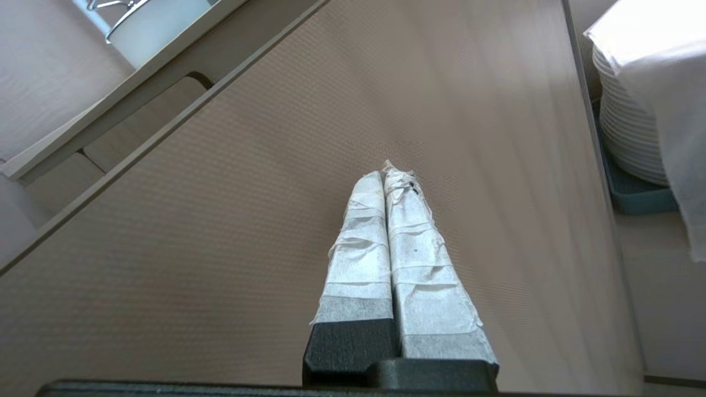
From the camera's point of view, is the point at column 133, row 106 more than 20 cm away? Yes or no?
Yes
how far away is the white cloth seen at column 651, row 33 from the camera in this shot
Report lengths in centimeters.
Close to 41.3 cm.
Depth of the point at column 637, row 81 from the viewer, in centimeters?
Roughly 40.8 cm.
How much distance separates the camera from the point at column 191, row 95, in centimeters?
Close to 50.4 cm.
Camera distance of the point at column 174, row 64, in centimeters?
Roughly 48.8 cm.
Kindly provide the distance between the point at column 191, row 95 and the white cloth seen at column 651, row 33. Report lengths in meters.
Roughly 0.596 m in a straight line.
